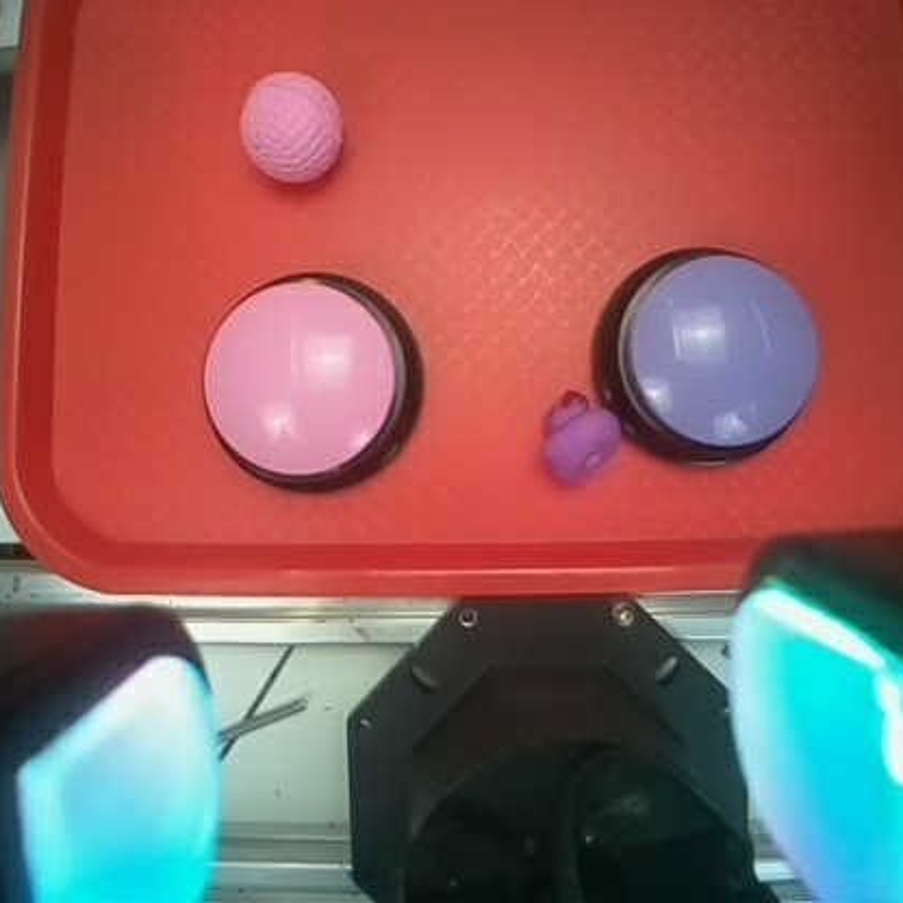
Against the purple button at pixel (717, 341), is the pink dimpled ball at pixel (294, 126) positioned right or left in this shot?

left

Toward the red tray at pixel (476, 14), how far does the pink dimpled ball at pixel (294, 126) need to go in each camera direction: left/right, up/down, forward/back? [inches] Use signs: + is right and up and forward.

[+2.7, +2.6, +1.6]

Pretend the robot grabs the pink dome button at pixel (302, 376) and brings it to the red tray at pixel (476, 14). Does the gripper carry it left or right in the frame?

right

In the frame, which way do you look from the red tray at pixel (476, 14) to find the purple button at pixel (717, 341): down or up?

down

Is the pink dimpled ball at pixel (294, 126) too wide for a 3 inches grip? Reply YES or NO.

NO

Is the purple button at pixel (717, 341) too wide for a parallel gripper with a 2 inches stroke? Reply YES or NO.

YES

